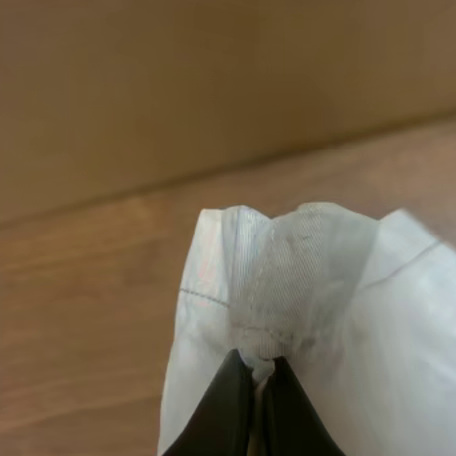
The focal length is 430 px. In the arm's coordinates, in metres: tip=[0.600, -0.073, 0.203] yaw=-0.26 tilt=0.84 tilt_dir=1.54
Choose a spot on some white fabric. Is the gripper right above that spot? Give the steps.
White fabric: at (443, 376)
Where the gripper would land: (336, 379)
Error right in the image ≈ 0.067 m
Error up in the image ≈ 0.002 m
Image right, in the arm's axes = (cos(yaw), sin(yaw)) = (cos(-0.26), sin(-0.26)) = (0.966, -0.257)
Image up, in the arm's axes = (-sin(yaw), cos(yaw)) = (0.257, 0.966)
Move = error right × image right + error up × image up = 0.067 × (0.966, -0.257) + 0.002 × (0.257, 0.966) = (0.065, -0.015) m
New position = tip + move = (0.600, -0.073) + (0.065, -0.015) = (0.665, -0.088) m
Length of the move = √(0.065² + (-0.015)²) = 0.067 m
Lined up (within 0.02 m)? 0.067 ≥ 0.02, so no
